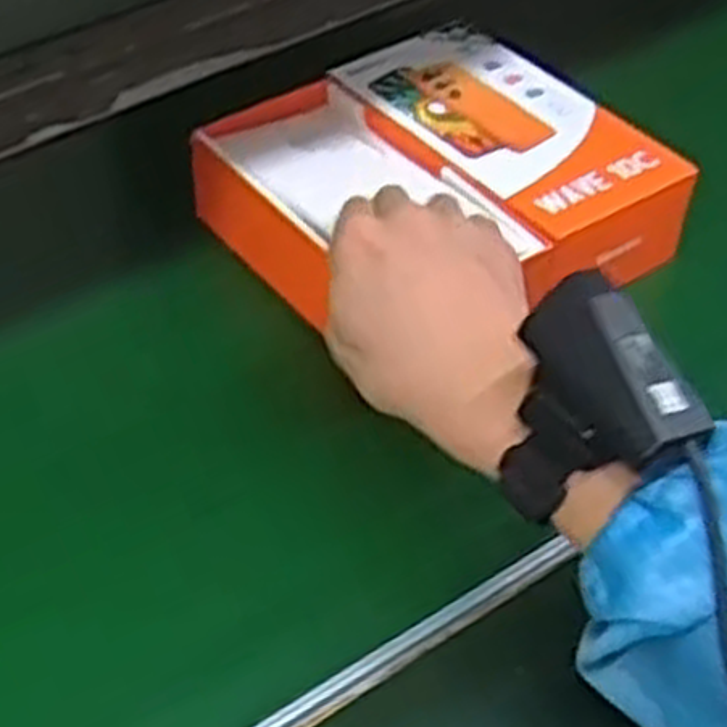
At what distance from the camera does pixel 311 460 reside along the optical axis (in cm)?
67.2

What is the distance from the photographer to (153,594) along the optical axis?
663 millimetres

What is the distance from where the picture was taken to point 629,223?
64.1 centimetres

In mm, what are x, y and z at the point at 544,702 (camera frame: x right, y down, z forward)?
(71, 133, 471)

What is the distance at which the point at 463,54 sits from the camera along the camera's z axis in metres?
0.739

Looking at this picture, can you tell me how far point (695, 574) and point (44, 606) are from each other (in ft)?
1.314

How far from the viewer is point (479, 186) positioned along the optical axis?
2.098 feet

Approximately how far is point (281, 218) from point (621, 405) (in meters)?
0.262

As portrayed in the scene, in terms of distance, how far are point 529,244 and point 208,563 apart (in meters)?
0.239

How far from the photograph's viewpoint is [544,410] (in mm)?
435

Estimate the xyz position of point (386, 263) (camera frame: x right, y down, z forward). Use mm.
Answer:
(8, -39, 508)

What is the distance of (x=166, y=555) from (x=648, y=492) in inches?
13.21

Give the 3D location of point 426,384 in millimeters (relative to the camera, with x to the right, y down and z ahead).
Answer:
(24, 9, 476)

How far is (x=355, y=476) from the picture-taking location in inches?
25.72

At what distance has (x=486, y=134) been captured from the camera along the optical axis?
2.208 ft

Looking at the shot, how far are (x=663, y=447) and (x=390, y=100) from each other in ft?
1.159

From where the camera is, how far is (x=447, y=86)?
704 mm
